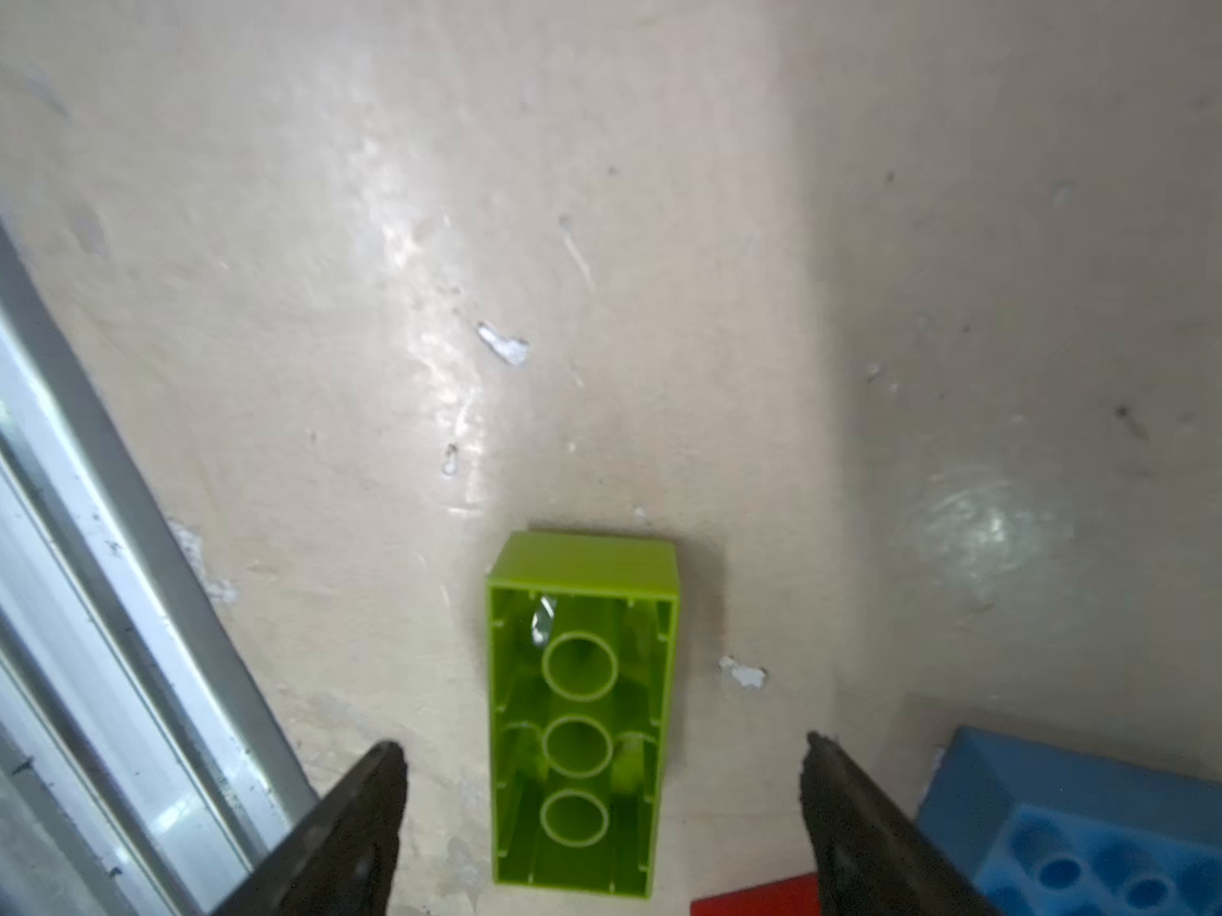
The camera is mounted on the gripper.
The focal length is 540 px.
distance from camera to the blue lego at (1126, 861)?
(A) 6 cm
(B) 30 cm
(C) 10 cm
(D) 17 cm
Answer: C
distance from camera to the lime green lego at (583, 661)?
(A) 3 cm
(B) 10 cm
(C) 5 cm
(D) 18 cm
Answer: B
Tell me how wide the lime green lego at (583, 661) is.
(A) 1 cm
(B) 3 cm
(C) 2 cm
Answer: B
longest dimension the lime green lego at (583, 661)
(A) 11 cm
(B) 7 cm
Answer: B
